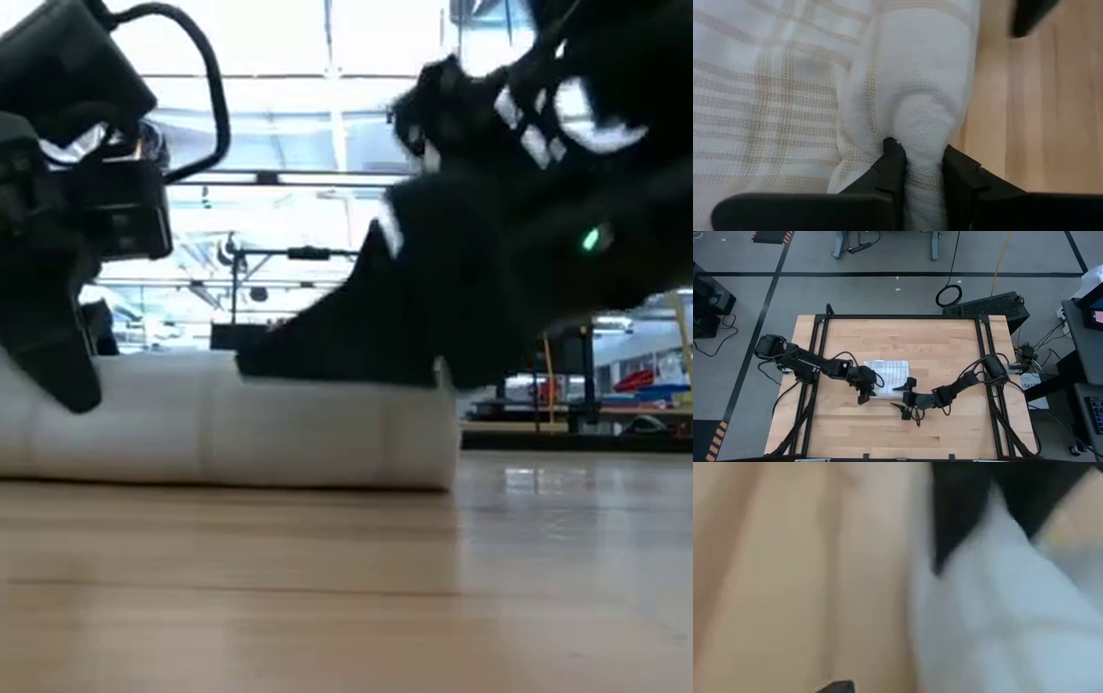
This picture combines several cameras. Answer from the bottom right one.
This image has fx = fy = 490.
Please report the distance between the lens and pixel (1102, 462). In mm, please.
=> Roughly 190 millimetres.
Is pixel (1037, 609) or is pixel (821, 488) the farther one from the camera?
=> Pixel (821, 488).
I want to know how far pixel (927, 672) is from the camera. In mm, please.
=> Roughly 165 millimetres.
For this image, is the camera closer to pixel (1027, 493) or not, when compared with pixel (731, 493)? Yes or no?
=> Yes.
